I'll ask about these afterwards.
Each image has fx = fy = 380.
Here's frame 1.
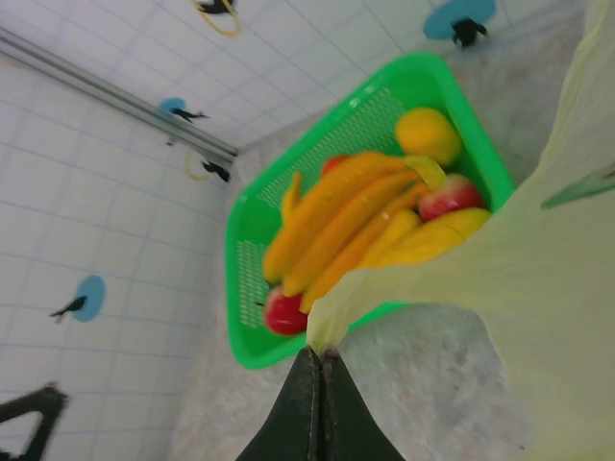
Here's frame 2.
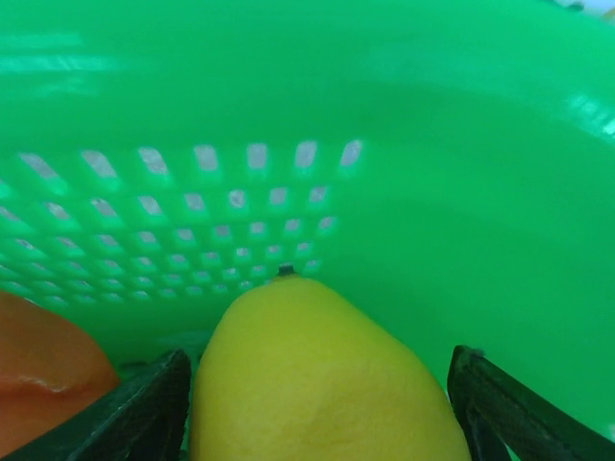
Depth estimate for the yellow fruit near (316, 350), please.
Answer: About 3.1 in
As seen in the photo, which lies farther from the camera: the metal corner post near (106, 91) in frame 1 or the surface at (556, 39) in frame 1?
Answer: The metal corner post near (106, 91) in frame 1
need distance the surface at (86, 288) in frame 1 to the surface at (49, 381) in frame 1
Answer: About 6.2 in
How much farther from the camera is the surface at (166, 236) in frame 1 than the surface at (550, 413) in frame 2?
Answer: 28.3 in
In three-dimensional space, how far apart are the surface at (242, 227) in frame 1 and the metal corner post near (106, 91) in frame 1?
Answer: About 15.7 in
